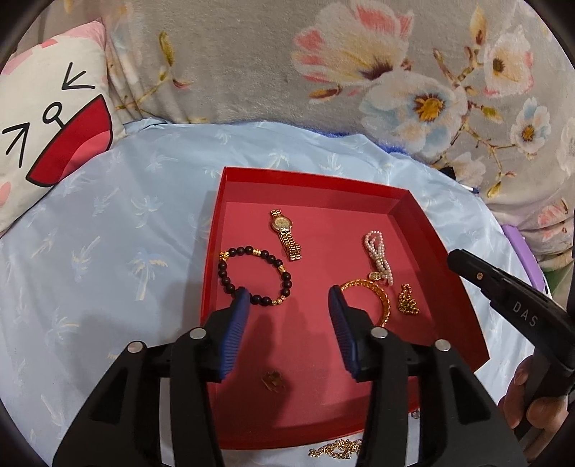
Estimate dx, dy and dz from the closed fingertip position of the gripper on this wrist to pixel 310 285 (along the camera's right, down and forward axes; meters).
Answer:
(0.021, 0.014, 0.069)

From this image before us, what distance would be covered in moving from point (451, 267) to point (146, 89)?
0.529m

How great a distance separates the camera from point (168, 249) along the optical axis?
0.193m

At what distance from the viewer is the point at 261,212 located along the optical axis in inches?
9.83

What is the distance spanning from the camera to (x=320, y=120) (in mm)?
369

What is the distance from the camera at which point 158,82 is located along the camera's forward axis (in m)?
0.286

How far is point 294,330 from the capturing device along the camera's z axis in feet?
0.553

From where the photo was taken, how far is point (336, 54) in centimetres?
25.4

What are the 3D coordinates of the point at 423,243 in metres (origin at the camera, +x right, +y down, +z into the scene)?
(0.168, 0.013, 0.237)

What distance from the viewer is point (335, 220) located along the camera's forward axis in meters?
0.266

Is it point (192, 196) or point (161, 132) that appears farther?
point (161, 132)

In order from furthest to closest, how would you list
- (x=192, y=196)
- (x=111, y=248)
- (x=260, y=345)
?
1. (x=192, y=196)
2. (x=111, y=248)
3. (x=260, y=345)

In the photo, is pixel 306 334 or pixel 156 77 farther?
pixel 156 77

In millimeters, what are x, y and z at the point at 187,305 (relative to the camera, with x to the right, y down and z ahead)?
(-84, 60, 163)

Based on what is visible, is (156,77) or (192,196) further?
(156,77)

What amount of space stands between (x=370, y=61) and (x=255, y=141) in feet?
0.766

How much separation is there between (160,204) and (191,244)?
0.069 m

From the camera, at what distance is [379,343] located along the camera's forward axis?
0.069m

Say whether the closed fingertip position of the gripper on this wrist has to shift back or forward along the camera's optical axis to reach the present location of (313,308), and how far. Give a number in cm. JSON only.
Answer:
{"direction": "forward", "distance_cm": 5.4}

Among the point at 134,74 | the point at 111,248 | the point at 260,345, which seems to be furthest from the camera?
the point at 134,74

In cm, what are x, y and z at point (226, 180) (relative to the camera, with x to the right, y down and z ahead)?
(-6.6, -5.7, 22.9)

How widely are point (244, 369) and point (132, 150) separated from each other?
1.077 ft

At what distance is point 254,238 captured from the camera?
22.3cm

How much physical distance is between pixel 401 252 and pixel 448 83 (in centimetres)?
31.9

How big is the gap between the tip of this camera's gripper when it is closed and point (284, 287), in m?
0.062

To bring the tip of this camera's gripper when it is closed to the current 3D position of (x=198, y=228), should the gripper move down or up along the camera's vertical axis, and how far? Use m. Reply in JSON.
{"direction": "up", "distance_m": 0.040}

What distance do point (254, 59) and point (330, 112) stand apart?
0.165 m
